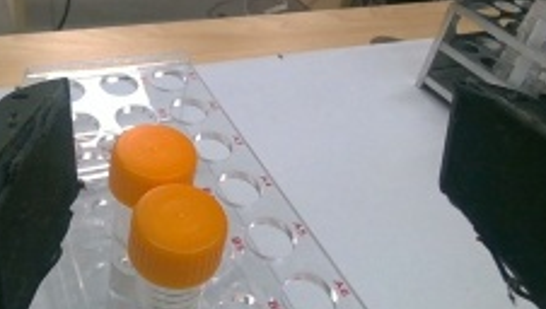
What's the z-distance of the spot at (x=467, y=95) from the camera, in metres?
Roughly 0.097 m from the viewpoint.
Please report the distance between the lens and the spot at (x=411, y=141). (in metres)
The spot at (x=411, y=141) sits about 0.369 m away.
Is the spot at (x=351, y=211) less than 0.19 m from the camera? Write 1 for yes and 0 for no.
0
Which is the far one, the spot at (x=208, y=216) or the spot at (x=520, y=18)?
Looks like the spot at (x=520, y=18).
